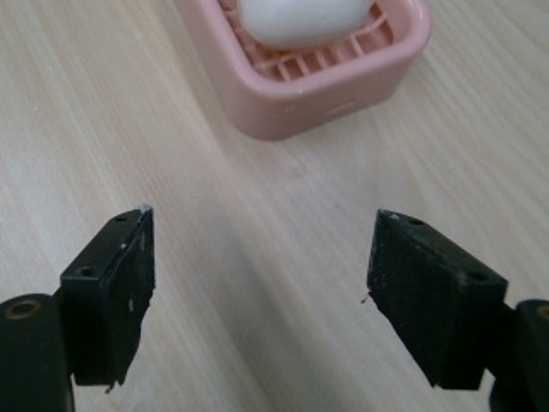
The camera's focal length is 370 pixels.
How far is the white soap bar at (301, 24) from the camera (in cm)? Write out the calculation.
True size ≈ 4.5 cm
Endpoints: (242, 24), (361, 24)
Apparent size = 361 - 242 = 119 px
Distance = focal length · true size / apparent size = 370 · 4.5 / 119 = 14.0 cm
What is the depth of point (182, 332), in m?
0.144
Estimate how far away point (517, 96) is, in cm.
17.1
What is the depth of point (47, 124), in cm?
16.7
